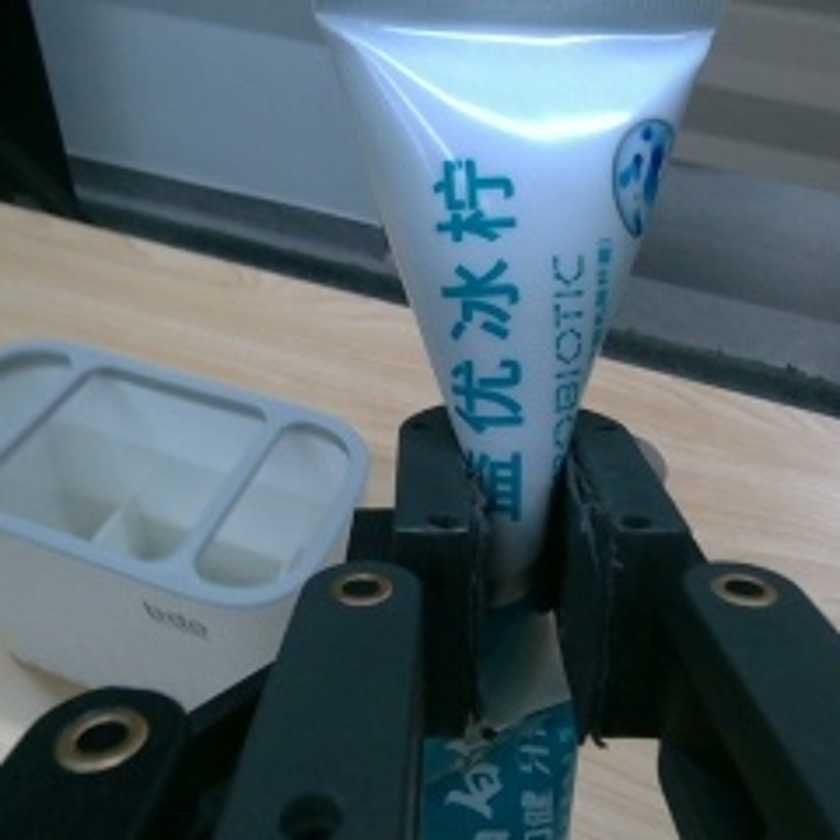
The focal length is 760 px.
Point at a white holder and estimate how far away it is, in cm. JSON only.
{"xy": [120, 509], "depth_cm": 30.4}
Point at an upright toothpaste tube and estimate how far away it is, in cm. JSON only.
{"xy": [512, 229], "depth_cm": 7.4}
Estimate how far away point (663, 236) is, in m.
1.742
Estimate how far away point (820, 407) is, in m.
1.357
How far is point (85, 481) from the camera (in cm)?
28.6
